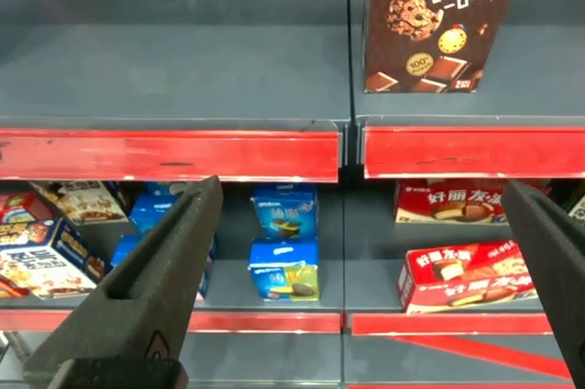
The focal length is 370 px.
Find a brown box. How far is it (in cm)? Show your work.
Pixel: (427, 35)
Opposite edges: (366, 46), (490, 46)
Span in the image = 490 - 366 = 124 px
Real span ≈ 8.8 cm
Depth = focal length · real span / span in the image = 370 · 8.8 / 124 = 26.3 cm
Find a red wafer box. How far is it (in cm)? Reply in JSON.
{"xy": [455, 277], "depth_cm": 52.5}
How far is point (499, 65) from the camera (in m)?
0.32
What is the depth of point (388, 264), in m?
0.66
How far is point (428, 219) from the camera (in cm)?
69.6
